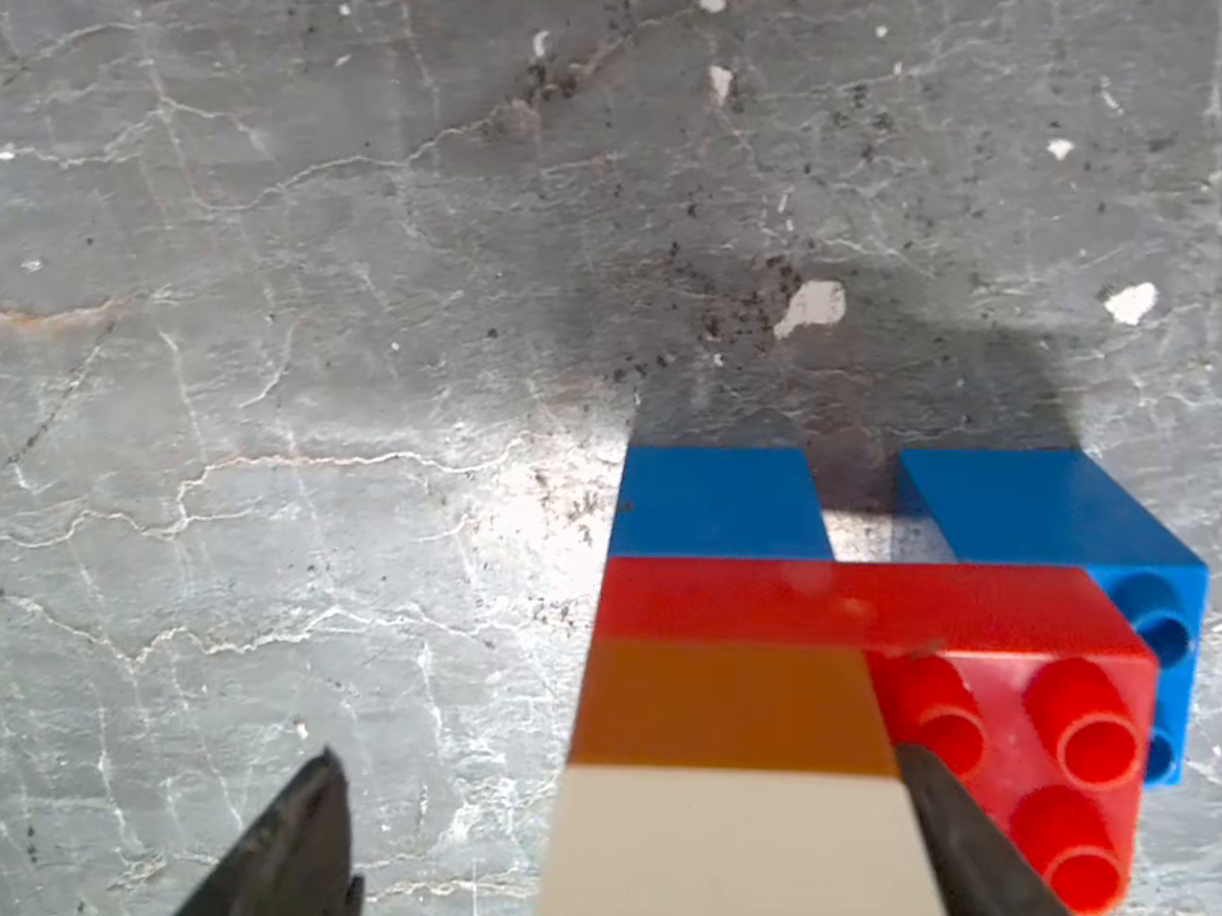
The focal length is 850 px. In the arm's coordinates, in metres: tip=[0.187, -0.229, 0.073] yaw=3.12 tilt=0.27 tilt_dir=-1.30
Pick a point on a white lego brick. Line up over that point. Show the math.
White lego brick: pixel (737, 895)
Where the gripper would land: (641, 547)
Offset right in the picture ≈ 0.012 m
Offset up in the picture ≈ 0.019 m (measured parallel to the ground, though from here the point appears below the landing spot)
Picture right, in the arm's axes = (cos(yaw), sin(yaw)) = (cos(3.12), sin(3.12)) = (-1.000, 0.022)
Picture up, in the arm's axes = (-sin(yaw), cos(yaw)) = (-0.022, -1.000)
Move = offset right * picture right + offset up * picture up = 0.012 * (-1.000, 0.022) + 0.019 * (-0.022, -1.000) = (-0.012, -0.019) m
Target = tip + move = (0.187, -0.229) + (-0.012, -0.019) = (0.175, -0.248) m
Length of the move = sqrt((-0.012)^2 + (-0.019)^2) = 0.022 m
Lined up before the move (within 0.02 m)? 0.022 >= 0.02, so no
